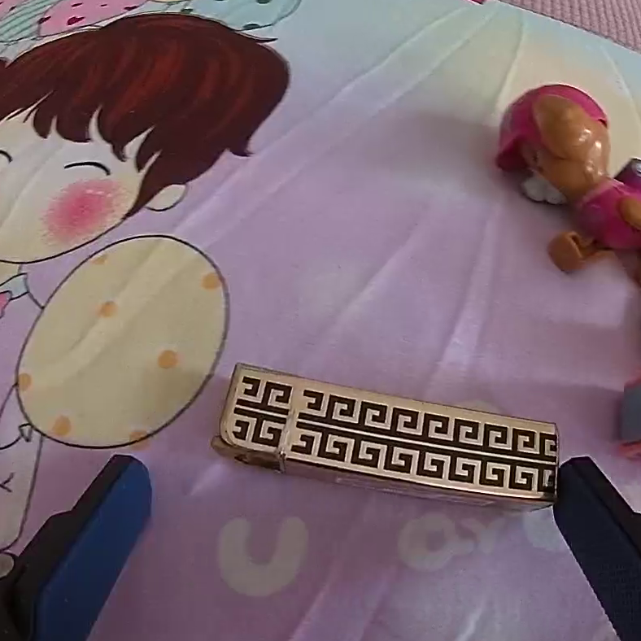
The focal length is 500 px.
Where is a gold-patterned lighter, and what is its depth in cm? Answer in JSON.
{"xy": [392, 435], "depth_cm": 10.9}
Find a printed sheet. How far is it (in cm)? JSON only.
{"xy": [351, 267], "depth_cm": 14.0}
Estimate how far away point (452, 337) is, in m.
0.133
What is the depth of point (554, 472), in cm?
10.7
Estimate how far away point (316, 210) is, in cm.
14.8
